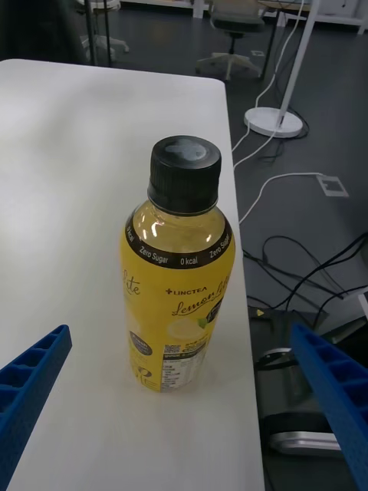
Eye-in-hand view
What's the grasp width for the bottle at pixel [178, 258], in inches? 2.3 in or so.
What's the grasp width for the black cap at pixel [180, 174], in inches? 1.1 in or so.
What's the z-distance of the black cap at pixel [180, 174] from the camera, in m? I'd say 0.118 m.
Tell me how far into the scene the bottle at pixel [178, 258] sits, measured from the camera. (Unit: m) Somewhere near 0.138 m.
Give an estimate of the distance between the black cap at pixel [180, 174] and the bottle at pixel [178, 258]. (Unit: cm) Around 3.9 cm.
